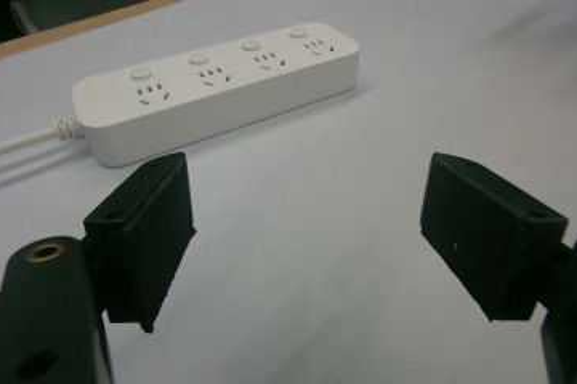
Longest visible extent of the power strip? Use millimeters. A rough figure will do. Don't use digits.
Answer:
One hundred ninety-three millimetres.
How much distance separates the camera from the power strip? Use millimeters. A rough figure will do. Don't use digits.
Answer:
Two hundred sixteen millimetres.
